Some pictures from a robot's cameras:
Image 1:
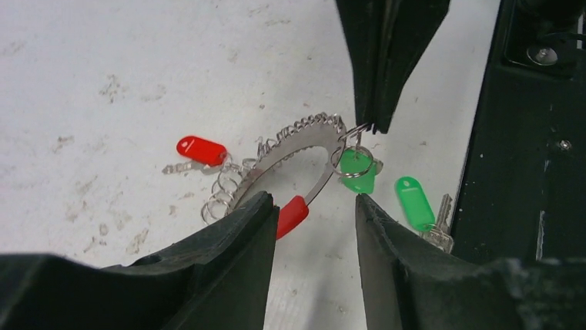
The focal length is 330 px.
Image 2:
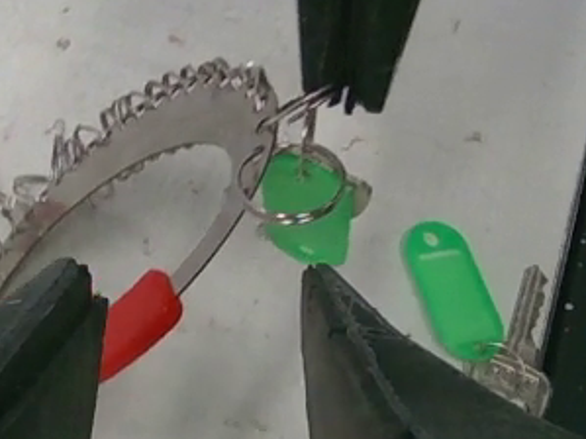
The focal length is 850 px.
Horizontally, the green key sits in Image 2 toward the right.
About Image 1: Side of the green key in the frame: right.
